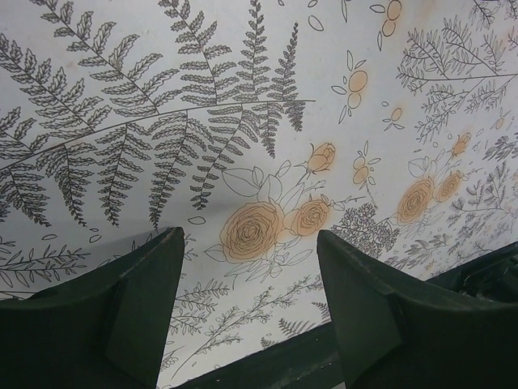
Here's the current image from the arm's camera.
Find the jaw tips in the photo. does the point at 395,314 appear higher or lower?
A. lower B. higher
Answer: A
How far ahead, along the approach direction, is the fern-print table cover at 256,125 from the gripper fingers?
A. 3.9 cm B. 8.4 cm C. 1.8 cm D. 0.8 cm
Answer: A
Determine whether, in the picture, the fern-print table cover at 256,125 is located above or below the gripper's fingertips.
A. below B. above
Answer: B
